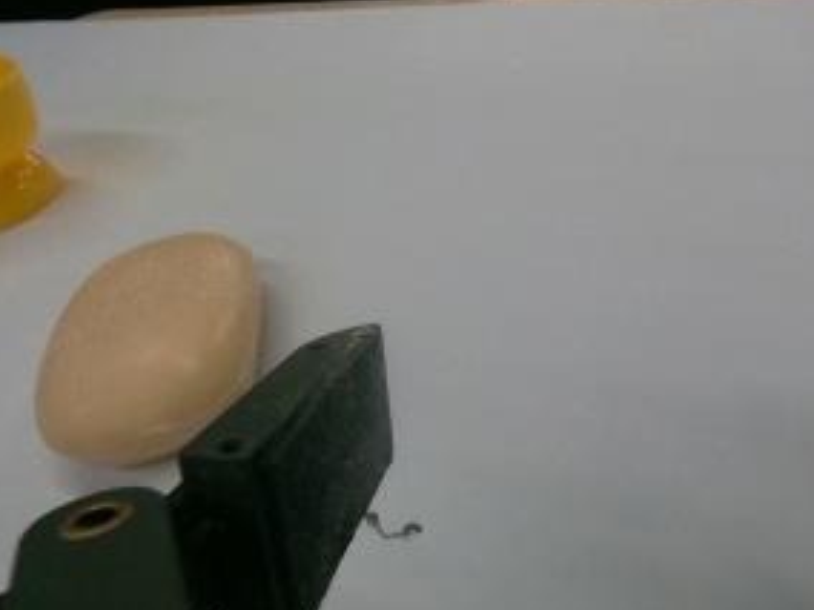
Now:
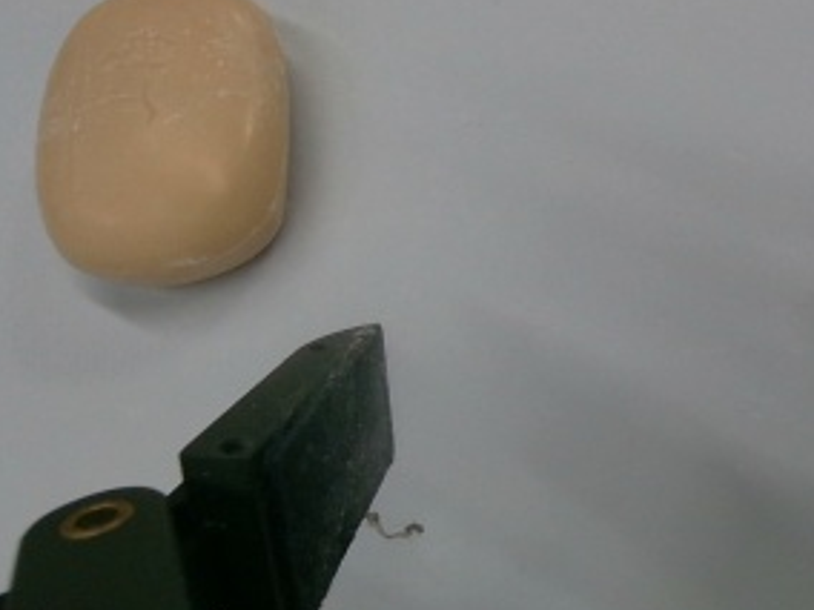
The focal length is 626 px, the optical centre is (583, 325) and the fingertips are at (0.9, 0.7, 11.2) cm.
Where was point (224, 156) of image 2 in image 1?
[200, 339]
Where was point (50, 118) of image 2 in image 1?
[57, 336]
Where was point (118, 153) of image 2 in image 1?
[110, 348]
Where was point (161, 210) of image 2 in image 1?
[141, 386]
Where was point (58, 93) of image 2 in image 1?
[68, 318]
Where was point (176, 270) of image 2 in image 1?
[148, 438]
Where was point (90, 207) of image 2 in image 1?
[79, 393]
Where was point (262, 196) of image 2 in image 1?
[232, 368]
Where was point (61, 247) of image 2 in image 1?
[46, 435]
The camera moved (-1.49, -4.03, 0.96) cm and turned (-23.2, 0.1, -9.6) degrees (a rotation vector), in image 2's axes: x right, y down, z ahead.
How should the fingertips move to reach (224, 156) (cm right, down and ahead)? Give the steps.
Same point in image 1: (200, 339)
Lens distortion: small
Without the rotation = (200, 339) rotated by (23.2, -0.1, 9.6) degrees = (186, 0)
Disparity in y = 0 − 156 = -156 px
Pixels from centre = 0 − 325 = -325 px
Depth = (focal length × move down − pixels from centre × move ahead) / disparity = (626 × (-4.03) − (-325) × 0.96) / (-156) = (-2522.78 − (-312)) / (-156) = -2210.78 / (-156) = 14.2 cm
Right of the camera = (x − centre x) × depth / focal length = (224 − 583) × 14.2 / 626 = -8.1 cm
Down from the camera = (y − centre y) × depth / focal length = (156 − 325) × 14.2 / 626 = -3.8 cm
From the fingertips = (right, down, depth) − fingertips = (-8.1, -3.8, 14.2) − (0.9, 0.7, 11.2) = (-9.0, -4.5, 3.0) cm
Between the fingers? no
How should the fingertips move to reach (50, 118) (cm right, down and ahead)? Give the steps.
Same point in image 1: (57, 336)
Lens distortion: small
Without the rotation = (57, 336) rotated by (23.2, -0.1, 9.6) degrees = (25, -33)
Disparity in y = -33 − 118 = -151 px
Pixels from centre = -33 − 325 = -358 px
Depth = (focal length × move down − pixels from centre × move ahead) / disparity = (626 × (-4.03) − (-358) × 0.96) / (-151) = (-2522.78 − (-343.68)) / (-151) = -2179.1 / (-151) = 14.4 cm
Right of the camera = (x − centre x) × depth / focal length = (50 − 583) × 14.4 / 626 = -12.3 cm
Down from the camera = (y − centre y) × depth / focal length = (118 − 325) × 14.4 / 626 = -4.8 cm
From the fingertips = (right, down, depth) − fingertips = (-12.3, -4.8, 14.4) − (0.9, 0.7, 11.2) = (-13.2, -5.5, 3.2) cm
Between the fingers? no
